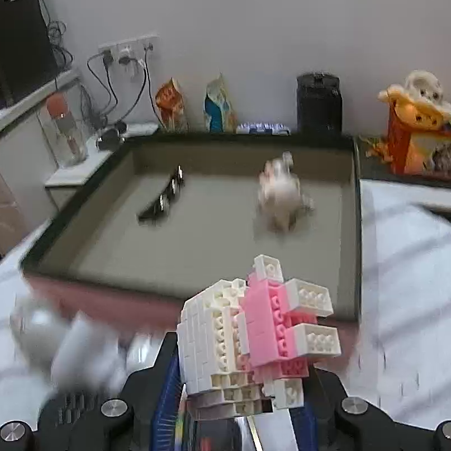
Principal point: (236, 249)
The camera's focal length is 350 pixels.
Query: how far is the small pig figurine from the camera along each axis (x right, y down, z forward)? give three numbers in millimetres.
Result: (45, -59, 313)
